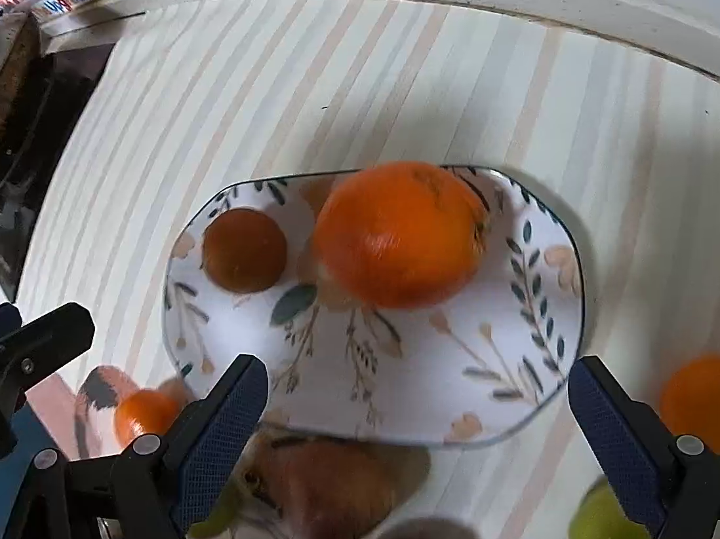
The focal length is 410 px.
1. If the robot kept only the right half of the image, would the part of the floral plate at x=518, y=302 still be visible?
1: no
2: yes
2: yes
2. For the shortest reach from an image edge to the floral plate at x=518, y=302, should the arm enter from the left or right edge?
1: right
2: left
1: right
